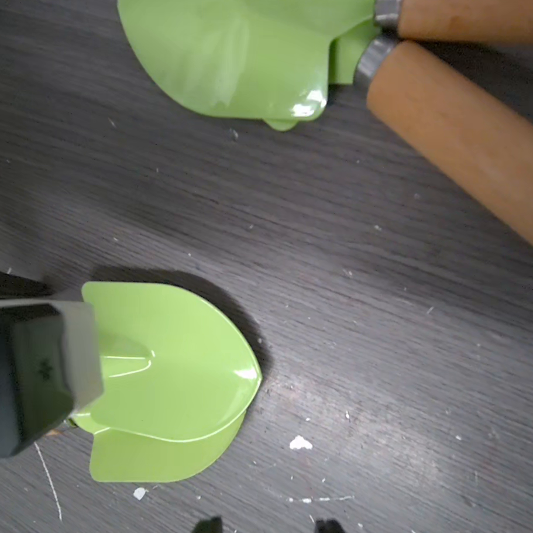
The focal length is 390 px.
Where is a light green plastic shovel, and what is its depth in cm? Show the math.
Pixel: (180, 368)
Endpoints: (159, 481), (175, 286)
Size in pixels = √((175 − 159)² + (481 − 286)²) = 196 px
Actual size ≈ 9.0 cm
Distance from the camera = focal length × actual size ÷ size in pixels = 390 × 9.0 ÷ 196 = 17.9 cm
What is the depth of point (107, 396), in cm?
20.2
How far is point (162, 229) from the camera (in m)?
0.183
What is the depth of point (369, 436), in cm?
17.2
